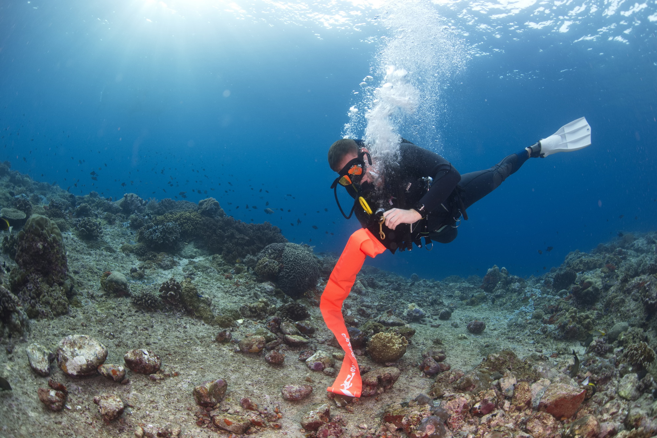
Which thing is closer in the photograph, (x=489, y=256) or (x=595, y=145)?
(x=595, y=145)

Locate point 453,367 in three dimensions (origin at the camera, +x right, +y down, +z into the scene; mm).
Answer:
(2126, 2535, 4664)

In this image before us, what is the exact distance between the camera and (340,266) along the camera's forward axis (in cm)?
373

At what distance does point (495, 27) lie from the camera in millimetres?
21516

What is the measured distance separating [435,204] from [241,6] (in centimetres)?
3256

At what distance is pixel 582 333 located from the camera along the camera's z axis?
5.64m

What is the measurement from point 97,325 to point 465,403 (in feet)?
17.2

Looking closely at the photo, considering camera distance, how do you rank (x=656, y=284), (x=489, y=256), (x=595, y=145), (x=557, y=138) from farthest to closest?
(x=489, y=256) → (x=595, y=145) → (x=557, y=138) → (x=656, y=284)

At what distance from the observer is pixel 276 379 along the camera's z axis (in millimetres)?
3955

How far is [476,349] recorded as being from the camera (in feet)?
18.7

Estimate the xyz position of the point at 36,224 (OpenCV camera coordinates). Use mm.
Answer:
(-5081, 89, 4766)

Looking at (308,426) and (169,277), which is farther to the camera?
(169,277)

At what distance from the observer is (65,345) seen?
303 centimetres

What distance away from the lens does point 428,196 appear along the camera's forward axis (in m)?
3.56

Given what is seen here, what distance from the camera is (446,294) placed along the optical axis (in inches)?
509

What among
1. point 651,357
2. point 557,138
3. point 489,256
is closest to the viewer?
point 651,357

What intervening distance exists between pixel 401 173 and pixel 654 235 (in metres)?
18.3

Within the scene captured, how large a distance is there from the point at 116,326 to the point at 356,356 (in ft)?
12.9

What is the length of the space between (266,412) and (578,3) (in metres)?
28.8

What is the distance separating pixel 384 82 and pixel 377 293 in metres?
7.45

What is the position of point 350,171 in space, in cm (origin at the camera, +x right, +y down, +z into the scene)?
(30, -66, 378)

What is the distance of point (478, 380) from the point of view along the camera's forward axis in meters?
3.46

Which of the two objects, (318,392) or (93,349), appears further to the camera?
(318,392)
